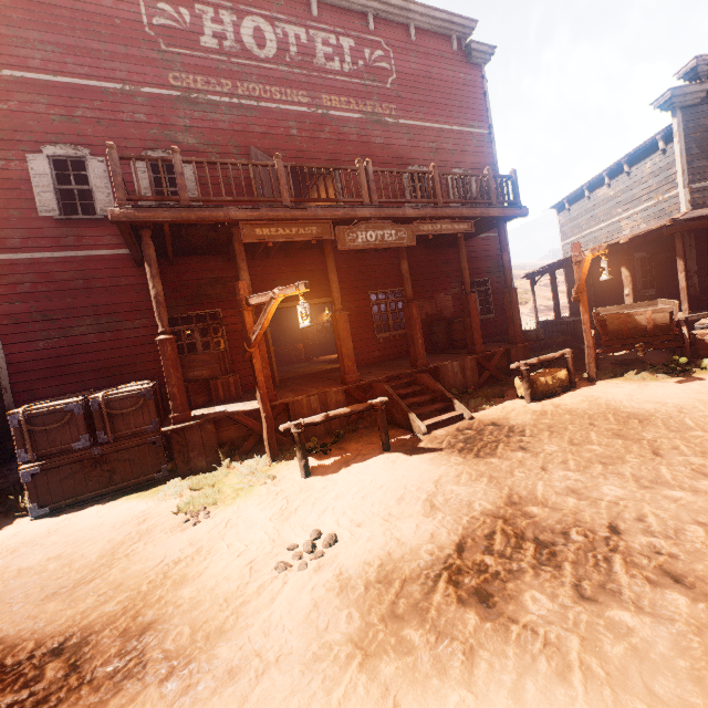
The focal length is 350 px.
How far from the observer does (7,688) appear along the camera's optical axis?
2.62 m

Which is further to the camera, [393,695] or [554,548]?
[554,548]

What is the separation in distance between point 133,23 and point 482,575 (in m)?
13.4

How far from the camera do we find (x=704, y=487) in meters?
3.67

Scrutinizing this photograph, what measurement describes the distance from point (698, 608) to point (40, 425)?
8.38m

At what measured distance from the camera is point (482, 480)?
4578 mm

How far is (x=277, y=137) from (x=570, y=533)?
37.7 feet

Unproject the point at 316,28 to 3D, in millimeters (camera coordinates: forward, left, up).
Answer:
(10938, 1145, 10066)

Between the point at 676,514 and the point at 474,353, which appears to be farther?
the point at 474,353

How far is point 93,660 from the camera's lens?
2.75 metres

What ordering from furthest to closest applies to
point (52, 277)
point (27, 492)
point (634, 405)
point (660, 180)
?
point (660, 180), point (52, 277), point (634, 405), point (27, 492)

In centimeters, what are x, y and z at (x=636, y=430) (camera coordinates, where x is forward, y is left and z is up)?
(537, -429, -117)

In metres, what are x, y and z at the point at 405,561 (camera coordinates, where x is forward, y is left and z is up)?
(3.29, -0.48, -1.93)

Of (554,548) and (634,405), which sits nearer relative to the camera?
(554,548)

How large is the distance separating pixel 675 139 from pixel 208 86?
14.8 metres

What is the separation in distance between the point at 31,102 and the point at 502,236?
39.8 feet

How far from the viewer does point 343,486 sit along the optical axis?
509 centimetres

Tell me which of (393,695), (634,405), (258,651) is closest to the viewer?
(393,695)

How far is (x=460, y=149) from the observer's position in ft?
43.8

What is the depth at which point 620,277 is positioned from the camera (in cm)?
1547

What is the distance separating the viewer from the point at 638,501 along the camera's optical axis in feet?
11.8

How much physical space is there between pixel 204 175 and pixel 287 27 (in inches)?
214

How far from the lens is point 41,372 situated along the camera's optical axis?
8.00m
